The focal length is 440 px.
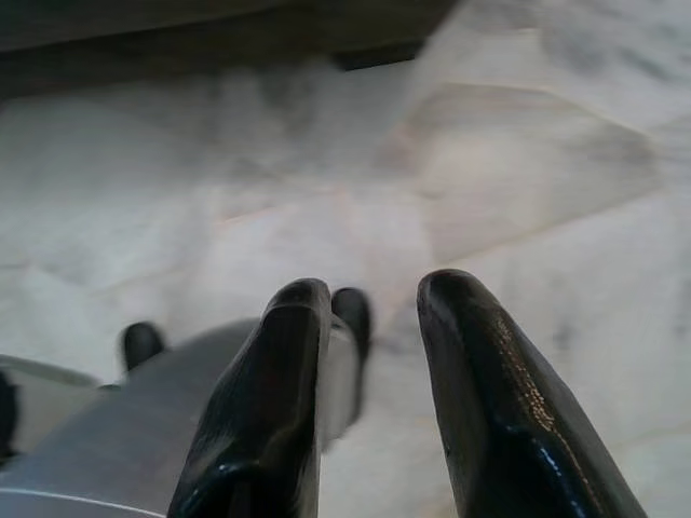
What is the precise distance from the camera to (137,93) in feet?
2.71

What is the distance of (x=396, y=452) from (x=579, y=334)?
0.30 metres

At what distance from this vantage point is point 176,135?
776 mm

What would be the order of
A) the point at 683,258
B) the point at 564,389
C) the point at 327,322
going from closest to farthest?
the point at 564,389 → the point at 327,322 → the point at 683,258

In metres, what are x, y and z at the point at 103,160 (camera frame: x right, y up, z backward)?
(-0.453, 0.167, -0.811)

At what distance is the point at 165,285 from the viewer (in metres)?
0.66

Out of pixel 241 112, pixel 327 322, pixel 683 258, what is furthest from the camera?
pixel 241 112

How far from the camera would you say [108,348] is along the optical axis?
0.65 metres

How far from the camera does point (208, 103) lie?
76.7 centimetres

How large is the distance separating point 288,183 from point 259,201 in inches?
2.03

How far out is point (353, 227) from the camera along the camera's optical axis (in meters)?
0.63

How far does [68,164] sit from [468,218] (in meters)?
0.74

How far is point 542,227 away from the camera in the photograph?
23.78 inches

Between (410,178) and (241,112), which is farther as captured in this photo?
(241,112)

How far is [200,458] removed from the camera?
0.06 meters

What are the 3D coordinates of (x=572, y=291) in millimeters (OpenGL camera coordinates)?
(313, -59, -594)

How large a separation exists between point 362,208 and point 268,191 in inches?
5.73

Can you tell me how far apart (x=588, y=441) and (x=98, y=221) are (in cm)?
85.0

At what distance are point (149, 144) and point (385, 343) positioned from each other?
55.9 cm

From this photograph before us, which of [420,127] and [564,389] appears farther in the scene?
[420,127]

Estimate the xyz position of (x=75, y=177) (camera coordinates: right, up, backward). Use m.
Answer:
(-0.508, 0.135, -0.814)

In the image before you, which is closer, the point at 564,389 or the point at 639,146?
the point at 564,389

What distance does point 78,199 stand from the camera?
2.618 ft
